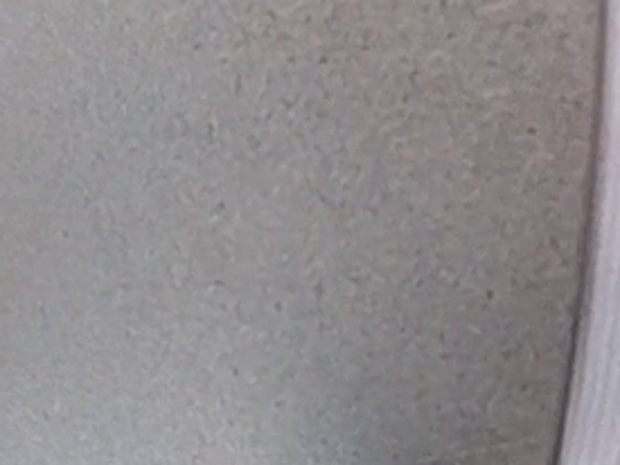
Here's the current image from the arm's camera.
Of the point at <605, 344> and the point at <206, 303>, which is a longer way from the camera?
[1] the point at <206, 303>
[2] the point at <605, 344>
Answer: [1]
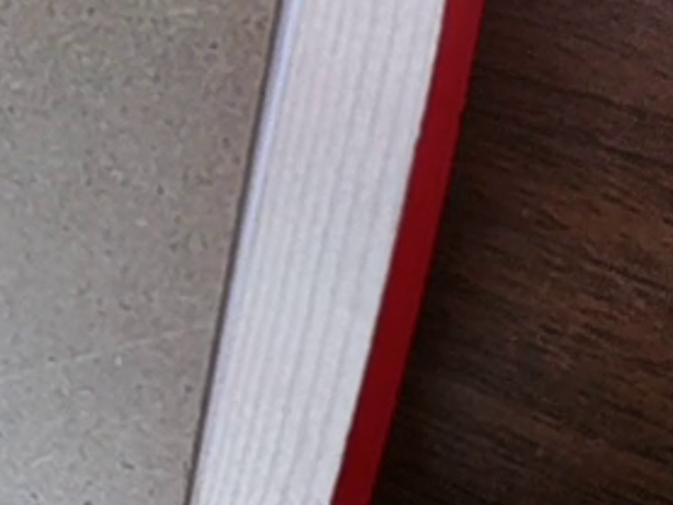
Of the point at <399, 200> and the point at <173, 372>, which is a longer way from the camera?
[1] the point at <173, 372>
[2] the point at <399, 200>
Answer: [1]
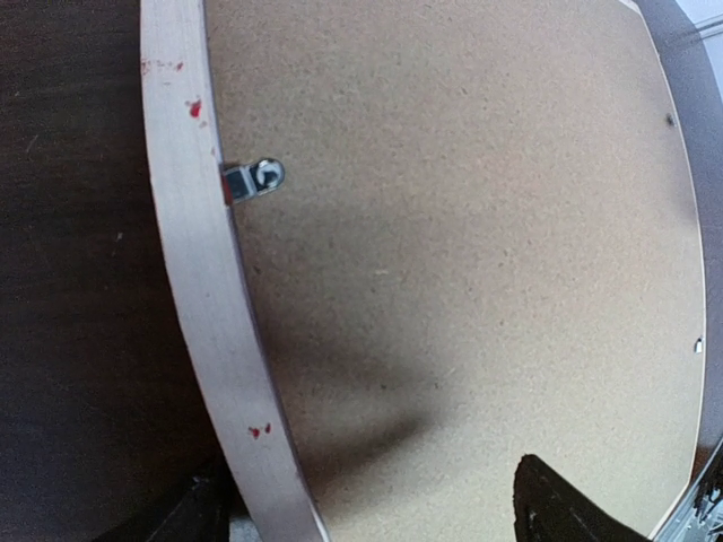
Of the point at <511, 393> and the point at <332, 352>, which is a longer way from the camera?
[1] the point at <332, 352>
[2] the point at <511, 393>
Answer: [2]
